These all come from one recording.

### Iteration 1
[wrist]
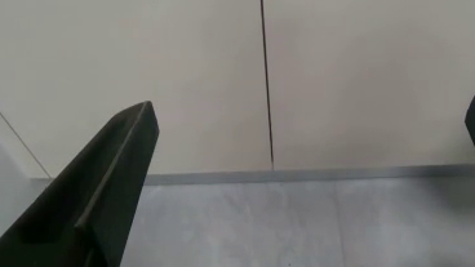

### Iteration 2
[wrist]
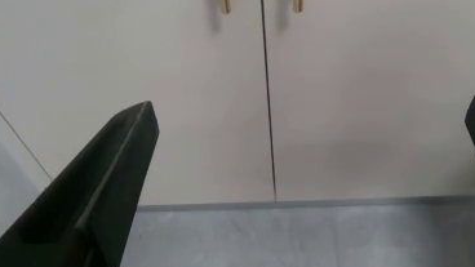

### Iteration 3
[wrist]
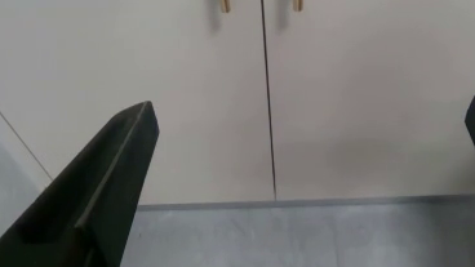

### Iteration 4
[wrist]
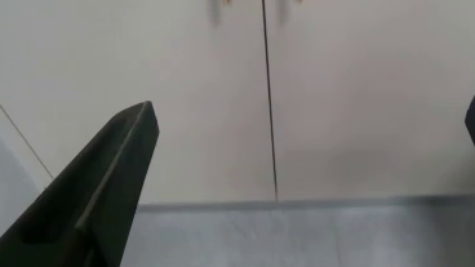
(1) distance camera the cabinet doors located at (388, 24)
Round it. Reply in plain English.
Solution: It's 0.50 meters away.
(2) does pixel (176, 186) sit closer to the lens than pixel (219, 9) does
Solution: no
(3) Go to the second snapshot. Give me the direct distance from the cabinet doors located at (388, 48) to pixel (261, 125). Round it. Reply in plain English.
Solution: That's roughly 0.22 meters.
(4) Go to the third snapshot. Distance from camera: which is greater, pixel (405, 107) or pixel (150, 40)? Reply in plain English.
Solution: That's pixel (405, 107).
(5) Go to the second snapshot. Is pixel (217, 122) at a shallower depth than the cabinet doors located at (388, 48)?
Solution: no
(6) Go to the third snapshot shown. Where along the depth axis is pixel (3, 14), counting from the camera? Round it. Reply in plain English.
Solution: Estimated at 0.49 meters.
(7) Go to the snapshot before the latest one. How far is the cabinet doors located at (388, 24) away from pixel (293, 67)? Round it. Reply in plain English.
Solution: They're about 0.13 meters apart.
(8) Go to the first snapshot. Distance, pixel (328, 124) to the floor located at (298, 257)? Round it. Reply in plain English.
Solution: I get 0.25 meters.
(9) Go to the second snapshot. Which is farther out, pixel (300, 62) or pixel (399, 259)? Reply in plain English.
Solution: I'd go with pixel (399, 259).
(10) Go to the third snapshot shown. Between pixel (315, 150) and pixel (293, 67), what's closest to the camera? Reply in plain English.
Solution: That's pixel (293, 67).
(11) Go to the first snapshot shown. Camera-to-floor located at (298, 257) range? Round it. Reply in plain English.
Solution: I'd say 0.73 meters.
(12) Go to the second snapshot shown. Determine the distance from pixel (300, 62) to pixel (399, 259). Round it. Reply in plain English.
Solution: 0.51 meters or so.
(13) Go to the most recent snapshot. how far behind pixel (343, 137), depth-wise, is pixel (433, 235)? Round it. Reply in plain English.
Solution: 0.18 meters behind.
